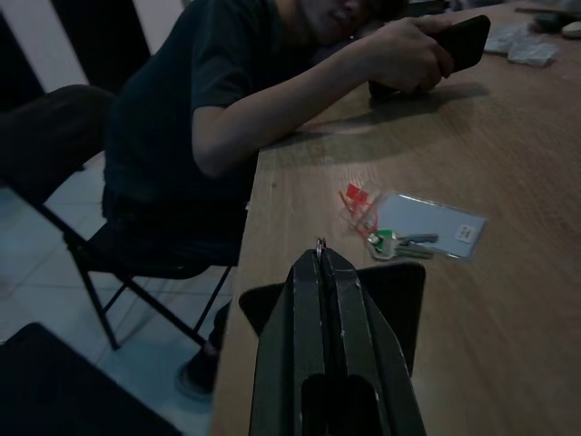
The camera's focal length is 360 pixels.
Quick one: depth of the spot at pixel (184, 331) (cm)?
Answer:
About 95.7 cm.
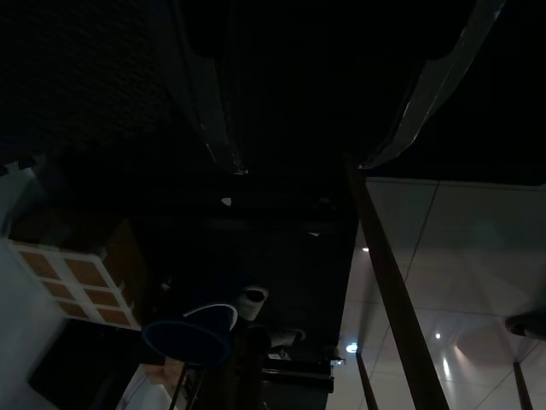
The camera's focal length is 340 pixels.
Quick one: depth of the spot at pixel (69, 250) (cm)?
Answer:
About 91.6 cm.
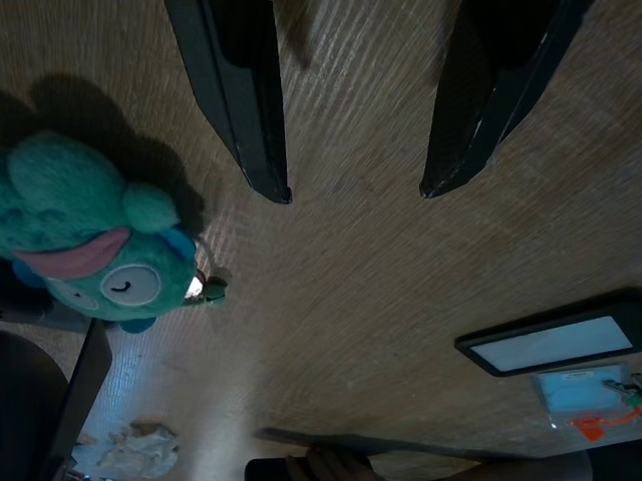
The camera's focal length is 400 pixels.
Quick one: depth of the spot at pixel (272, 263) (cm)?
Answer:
About 21.6 cm.
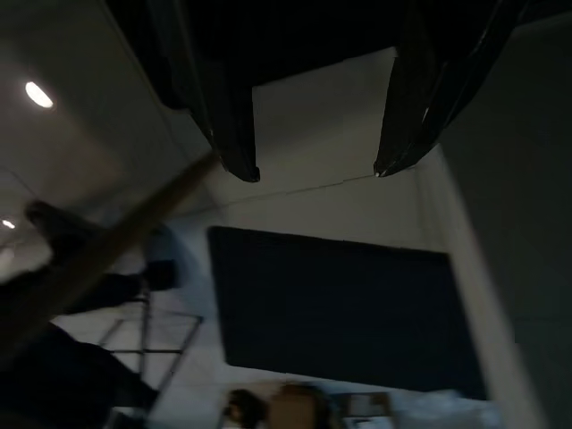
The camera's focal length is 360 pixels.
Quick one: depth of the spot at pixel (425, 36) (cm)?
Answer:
About 7.4 cm.
